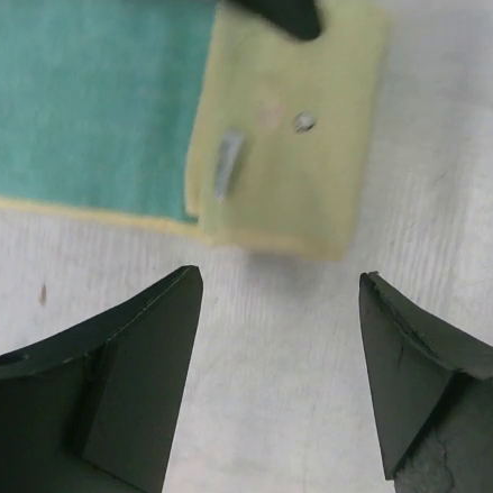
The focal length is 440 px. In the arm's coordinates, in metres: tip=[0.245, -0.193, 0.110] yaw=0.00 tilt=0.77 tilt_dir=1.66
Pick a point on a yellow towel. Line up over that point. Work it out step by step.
Yellow towel: at (291, 202)
Where the gripper would land: (302, 239)
Offset right in the image ≈ -0.004 m
Offset up in the image ≈ 0.022 m
Image right, in the arm's axes = (cos(yaw), sin(yaw)) = (cos(0.00), sin(0.00)) = (1.000, 0.000)
Image up, in the arm's axes = (-sin(yaw), cos(yaw)) = (0.000, 1.000)
Move = offset right × image right + offset up × image up = -0.004 × (1.000, 0.000) + 0.022 × (0.000, 1.000) = (-0.004, 0.022) m
New position = tip + move = (0.245, -0.193) + (-0.004, 0.022) = (0.241, -0.171) m
Distance to move = √((-0.004)² + 0.022²) = 0.022 m
Lined up to begin with (within 0.02 m)? 0.022 ≥ 0.02, so no
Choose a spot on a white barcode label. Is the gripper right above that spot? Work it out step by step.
White barcode label: at (231, 143)
Where the gripper would land: (302, 239)
Offset right in the image ≈ -0.034 m
Offset up in the image ≈ 0.052 m
Image right, in the arm's axes = (cos(yaw), sin(yaw)) = (cos(0.00), sin(0.00)) = (1.000, 0.000)
Image up, in the arm's axes = (-sin(yaw), cos(yaw)) = (0.000, 1.000)
Move = offset right × image right + offset up × image up = -0.034 × (1.000, 0.000) + 0.052 × (0.000, 1.000) = (-0.034, 0.052) m
New position = tip + move = (0.245, -0.193) + (-0.034, 0.052) = (0.211, -0.141) m
Distance to move = √((-0.034)² + 0.052²) = 0.062 m
Lined up (within 0.02 m)? 0.062 ≥ 0.02, so no
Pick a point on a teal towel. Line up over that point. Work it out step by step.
Teal towel: at (69, 84)
Where the gripper would land: (302, 239)
Offset right in the image ≈ -0.128 m
Offset up in the image ≈ 0.085 m
Image right, in the arm's axes = (cos(yaw), sin(yaw)) = (cos(0.00), sin(0.00)) = (1.000, 0.000)
Image up, in the arm's axes = (-sin(yaw), cos(yaw)) = (0.000, 1.000)
Move = offset right × image right + offset up × image up = -0.128 × (1.000, 0.000) + 0.085 × (0.000, 1.000) = (-0.128, 0.085) m
New position = tip + move = (0.245, -0.193) + (-0.128, 0.085) = (0.117, -0.108) m
Distance to move = √((-0.128)² + 0.085²) = 0.154 m
Lined up to begin with (within 0.02 m)? 0.154 ≥ 0.02, so no
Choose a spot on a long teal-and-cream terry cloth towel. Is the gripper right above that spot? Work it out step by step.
Long teal-and-cream terry cloth towel: at (89, 101)
Where the gripper would land: (302, 239)
Offset right in the image ≈ -0.117 m
Offset up in the image ≈ 0.076 m
Image right, in the arm's axes = (cos(yaw), sin(yaw)) = (cos(0.00), sin(0.00)) = (1.000, 0.000)
Image up, in the arm's axes = (-sin(yaw), cos(yaw)) = (0.000, 1.000)
Move = offset right × image right + offset up × image up = -0.117 × (1.000, 0.000) + 0.076 × (0.000, 1.000) = (-0.117, 0.076) m
New position = tip + move = (0.245, -0.193) + (-0.117, 0.076) = (0.128, -0.117) m
Distance to move = √((-0.117)² + 0.076²) = 0.140 m
Lined up (within 0.02 m)? 0.140 ≥ 0.02, so no
